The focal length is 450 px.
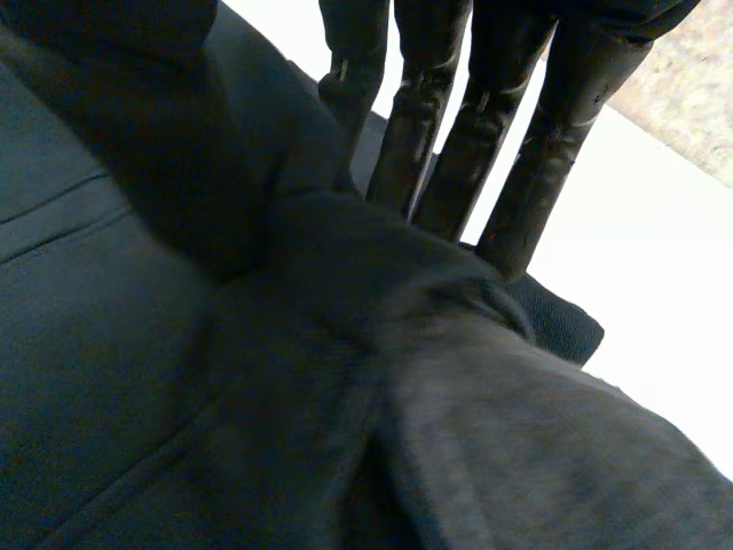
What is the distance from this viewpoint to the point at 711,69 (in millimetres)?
456

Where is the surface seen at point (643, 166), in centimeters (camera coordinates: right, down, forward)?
(26.9, -10.0, 42.9)

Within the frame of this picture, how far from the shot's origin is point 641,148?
1.510 feet

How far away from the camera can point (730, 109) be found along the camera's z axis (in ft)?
1.502

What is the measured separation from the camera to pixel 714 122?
47.0 cm

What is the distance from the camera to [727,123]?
462mm

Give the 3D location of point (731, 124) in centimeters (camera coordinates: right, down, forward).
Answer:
(38.1, -15.2, 46.1)

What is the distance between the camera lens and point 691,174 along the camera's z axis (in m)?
0.456

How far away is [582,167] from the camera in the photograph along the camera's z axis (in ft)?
1.274

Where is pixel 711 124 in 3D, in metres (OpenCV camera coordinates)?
(0.369, -0.155, 0.472)

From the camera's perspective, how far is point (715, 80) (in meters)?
0.458

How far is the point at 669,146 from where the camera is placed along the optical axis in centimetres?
50.5
